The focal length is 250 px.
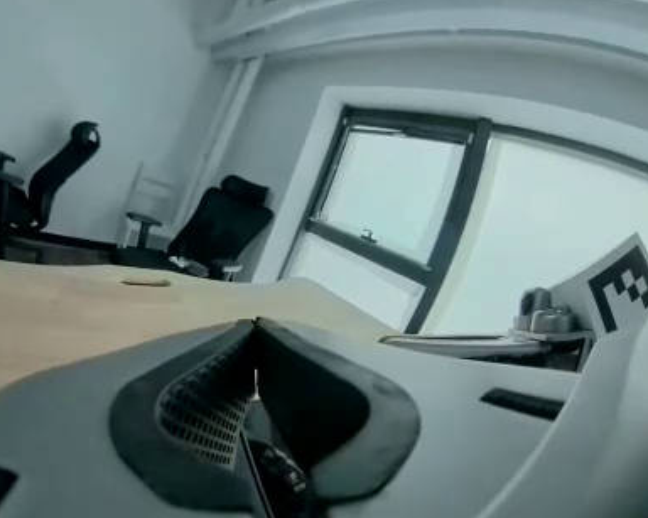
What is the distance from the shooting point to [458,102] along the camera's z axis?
1.140 metres

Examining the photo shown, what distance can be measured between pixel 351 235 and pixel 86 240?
1.953 metres

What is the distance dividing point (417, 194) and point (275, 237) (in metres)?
0.883

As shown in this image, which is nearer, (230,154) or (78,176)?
(78,176)

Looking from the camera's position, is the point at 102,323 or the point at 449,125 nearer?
the point at 102,323

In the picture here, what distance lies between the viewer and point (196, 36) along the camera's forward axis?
4.474 feet

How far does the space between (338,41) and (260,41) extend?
0.550 metres

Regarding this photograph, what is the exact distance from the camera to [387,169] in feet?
5.124

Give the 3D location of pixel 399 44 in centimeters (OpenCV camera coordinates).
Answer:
(48.9, -110.6, 112.1)

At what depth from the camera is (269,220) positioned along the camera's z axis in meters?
1.519

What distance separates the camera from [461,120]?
1.280 metres

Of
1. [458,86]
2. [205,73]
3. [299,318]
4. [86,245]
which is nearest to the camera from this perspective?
[299,318]

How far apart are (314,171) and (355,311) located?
1.069m

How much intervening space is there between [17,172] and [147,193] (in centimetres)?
98.6

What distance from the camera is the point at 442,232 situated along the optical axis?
1.352 meters

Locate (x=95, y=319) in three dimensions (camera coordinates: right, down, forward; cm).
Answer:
(-32.6, 11.3, 29.0)

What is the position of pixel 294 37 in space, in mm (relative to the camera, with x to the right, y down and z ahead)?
(-93, -1296, 1173)

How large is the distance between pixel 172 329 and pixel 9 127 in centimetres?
183.1

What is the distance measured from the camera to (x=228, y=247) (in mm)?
1395

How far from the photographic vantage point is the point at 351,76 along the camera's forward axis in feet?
4.308

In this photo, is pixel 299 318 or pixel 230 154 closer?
pixel 299 318

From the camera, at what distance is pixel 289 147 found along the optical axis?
1.529 metres

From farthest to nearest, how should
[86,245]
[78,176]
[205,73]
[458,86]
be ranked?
1. [205,73]
2. [86,245]
3. [78,176]
4. [458,86]
